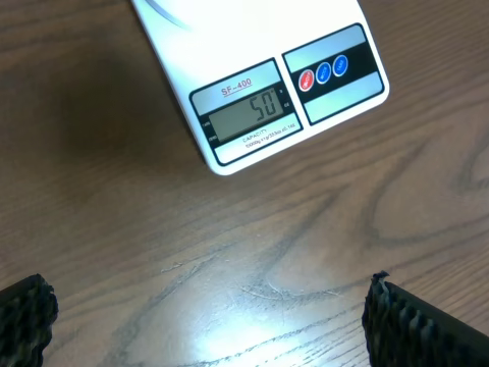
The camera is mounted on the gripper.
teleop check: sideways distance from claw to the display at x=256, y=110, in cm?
right 3.0 centimetres

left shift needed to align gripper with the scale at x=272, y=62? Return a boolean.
false

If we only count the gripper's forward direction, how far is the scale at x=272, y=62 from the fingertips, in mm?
roughly 175 millimetres

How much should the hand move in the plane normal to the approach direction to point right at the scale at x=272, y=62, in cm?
right 4.2 centimetres, up 4.6 centimetres

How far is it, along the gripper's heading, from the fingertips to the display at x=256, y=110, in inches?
roughly 6.3 inches

